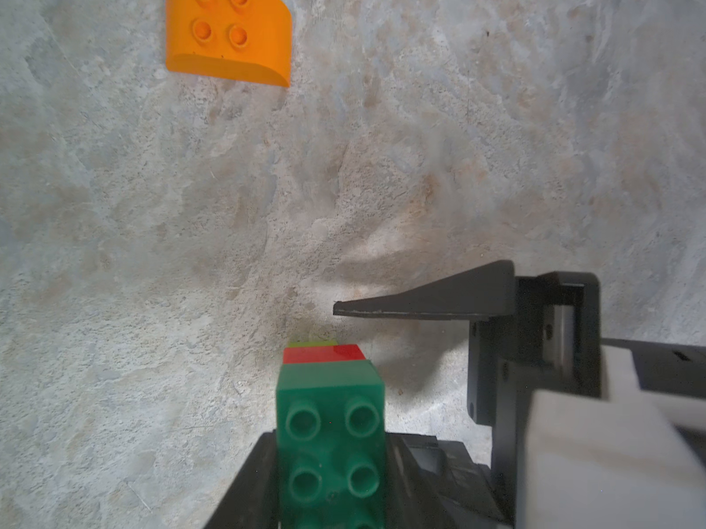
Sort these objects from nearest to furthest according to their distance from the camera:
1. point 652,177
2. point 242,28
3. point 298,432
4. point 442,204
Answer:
point 298,432 → point 242,28 → point 442,204 → point 652,177

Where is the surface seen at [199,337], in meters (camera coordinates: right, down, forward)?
(-0.087, 0.039, 0.161)

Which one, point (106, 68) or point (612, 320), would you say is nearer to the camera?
point (106, 68)

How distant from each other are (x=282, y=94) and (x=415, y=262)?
11.6cm

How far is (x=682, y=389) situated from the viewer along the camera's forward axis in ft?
0.30

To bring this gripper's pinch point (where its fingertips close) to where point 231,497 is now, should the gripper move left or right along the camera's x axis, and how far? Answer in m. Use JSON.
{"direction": "left", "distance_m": 0.020}

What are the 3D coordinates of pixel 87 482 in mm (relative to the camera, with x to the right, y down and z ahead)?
(-151, 117, 154)

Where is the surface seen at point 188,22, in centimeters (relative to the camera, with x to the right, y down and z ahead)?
(-7.5, -10.2, 13.5)

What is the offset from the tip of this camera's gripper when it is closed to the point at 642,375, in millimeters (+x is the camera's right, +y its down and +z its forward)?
(96, -22, 4)

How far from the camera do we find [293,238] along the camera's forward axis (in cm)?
16.7

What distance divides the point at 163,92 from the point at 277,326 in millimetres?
127

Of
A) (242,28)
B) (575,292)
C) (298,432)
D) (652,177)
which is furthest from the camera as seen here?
(652,177)

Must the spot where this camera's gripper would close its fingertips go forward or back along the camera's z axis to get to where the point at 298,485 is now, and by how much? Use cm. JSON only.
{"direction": "back", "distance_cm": 1.9}

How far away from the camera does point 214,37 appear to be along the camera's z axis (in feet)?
0.45

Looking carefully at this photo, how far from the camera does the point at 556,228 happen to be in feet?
0.67

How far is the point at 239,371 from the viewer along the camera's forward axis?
167 millimetres

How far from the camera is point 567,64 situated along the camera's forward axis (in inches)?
7.66

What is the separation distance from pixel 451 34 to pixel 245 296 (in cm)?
18.2

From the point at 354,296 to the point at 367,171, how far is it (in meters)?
0.07

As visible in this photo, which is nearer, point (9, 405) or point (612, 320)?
point (9, 405)

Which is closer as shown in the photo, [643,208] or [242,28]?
[242,28]

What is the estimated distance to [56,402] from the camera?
147 mm

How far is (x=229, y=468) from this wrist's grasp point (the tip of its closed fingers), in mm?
121

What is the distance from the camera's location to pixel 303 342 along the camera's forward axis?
6.81 inches

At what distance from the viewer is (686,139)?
0.719ft

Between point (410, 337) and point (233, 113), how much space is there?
15.6cm

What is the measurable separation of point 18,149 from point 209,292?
106 millimetres
